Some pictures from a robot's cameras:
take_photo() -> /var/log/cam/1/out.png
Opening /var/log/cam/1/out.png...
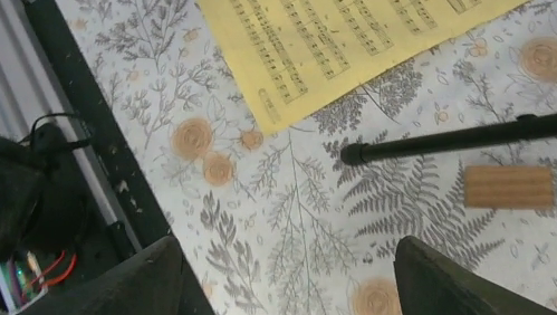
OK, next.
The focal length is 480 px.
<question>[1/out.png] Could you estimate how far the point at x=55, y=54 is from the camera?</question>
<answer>I'd estimate 0.531 meters.</answer>
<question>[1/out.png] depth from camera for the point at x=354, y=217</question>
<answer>About 0.383 meters from the camera.</answer>
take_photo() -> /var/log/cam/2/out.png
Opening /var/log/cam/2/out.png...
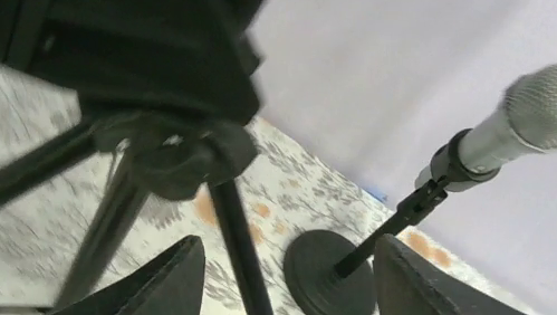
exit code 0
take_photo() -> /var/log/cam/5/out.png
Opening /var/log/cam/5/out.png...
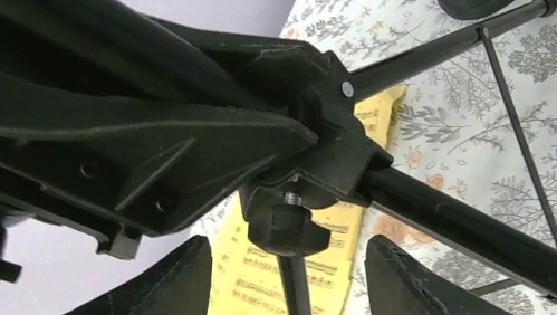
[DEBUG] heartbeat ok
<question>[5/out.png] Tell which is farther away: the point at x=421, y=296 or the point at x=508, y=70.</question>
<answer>The point at x=508, y=70, I'd say.</answer>
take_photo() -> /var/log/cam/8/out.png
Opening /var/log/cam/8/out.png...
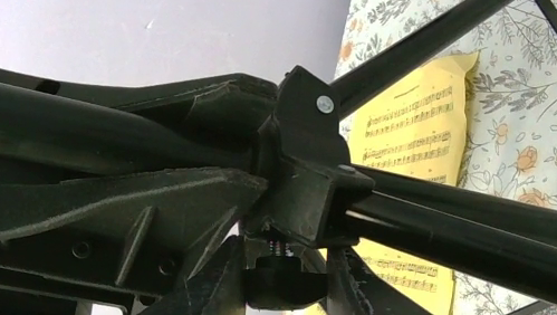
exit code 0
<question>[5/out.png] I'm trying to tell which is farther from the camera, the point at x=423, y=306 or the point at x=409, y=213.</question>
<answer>Probably the point at x=409, y=213.</answer>
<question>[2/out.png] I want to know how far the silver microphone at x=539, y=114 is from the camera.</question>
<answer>0.266 meters or so.</answer>
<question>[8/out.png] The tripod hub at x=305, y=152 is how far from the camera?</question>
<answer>Depth: 0.135 meters.</answer>
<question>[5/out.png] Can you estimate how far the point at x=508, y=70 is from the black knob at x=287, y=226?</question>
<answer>It comes to 0.325 meters.</answer>
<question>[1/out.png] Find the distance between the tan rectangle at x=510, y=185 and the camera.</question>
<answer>Depth: 0.347 meters.</answer>
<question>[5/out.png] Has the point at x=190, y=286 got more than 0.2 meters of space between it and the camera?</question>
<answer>No.</answer>
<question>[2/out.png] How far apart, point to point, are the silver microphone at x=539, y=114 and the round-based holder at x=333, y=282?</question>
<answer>Best guess: 0.272 meters.</answer>
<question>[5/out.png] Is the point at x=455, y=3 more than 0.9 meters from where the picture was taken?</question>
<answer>No.</answer>
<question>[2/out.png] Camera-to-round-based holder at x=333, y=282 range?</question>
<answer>Looks like 0.475 meters.</answer>
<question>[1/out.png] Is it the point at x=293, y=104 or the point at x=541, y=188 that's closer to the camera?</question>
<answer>The point at x=541, y=188 sits closer.</answer>
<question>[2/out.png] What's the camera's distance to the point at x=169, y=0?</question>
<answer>I'd estimate 0.138 meters.</answer>
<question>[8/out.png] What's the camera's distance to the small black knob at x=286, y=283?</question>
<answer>Approximately 0.131 meters.</answer>
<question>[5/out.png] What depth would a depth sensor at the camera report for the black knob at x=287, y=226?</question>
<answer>0.161 meters or so.</answer>
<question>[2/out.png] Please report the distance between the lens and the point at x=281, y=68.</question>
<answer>Looks like 0.588 meters.</answer>
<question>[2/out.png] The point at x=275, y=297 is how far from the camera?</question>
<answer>The camera is 0.453 meters from the point at x=275, y=297.</answer>
